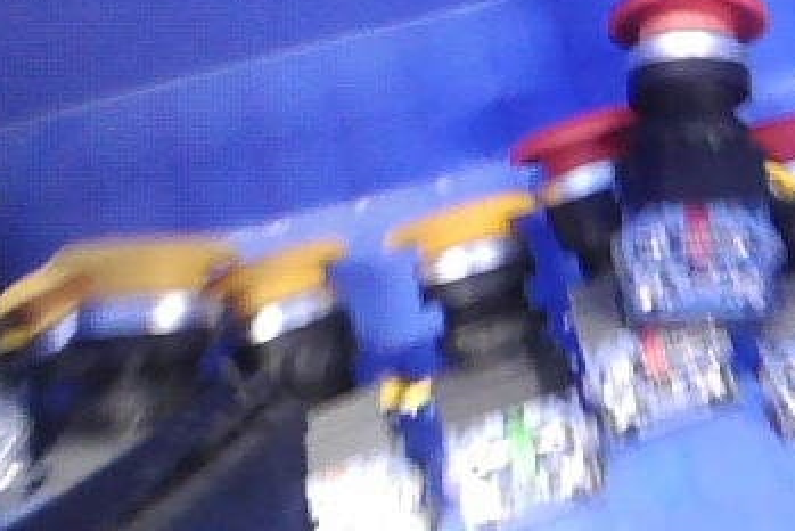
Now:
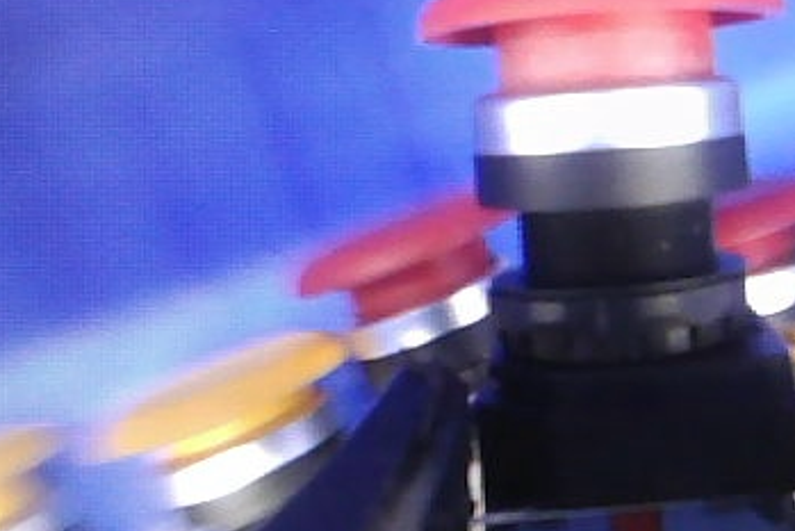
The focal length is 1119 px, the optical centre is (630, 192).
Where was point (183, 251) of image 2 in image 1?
[414, 152]
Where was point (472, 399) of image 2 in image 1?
on the gripper
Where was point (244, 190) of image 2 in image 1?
[457, 115]
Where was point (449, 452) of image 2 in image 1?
on the gripper
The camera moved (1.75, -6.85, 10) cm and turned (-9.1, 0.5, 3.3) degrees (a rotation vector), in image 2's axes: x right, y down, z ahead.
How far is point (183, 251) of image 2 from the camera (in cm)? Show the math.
Same point in image 1: (414, 152)
Lens distortion: small
Without the rotation = (414, 152) rotated by (9.1, -0.5, -3.3) degrees = (393, -15)
Disparity in y = -15 - 251 = -266 px
Pixels from centre = -15 - 192 = -207 px
Depth = (focal length · move down - pixels from centre · move ahead) / disparity = (1119 · (-6.85) - (-207) · 10) / (-266) = (-7665.15 - (-2070)) / (-266) = -5595.15 / (-266) = 21.0 cm
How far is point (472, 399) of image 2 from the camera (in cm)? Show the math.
Same point in image 1: it moves with the camera, so can't triangulate
Depth by eye ≈ 11.3 cm
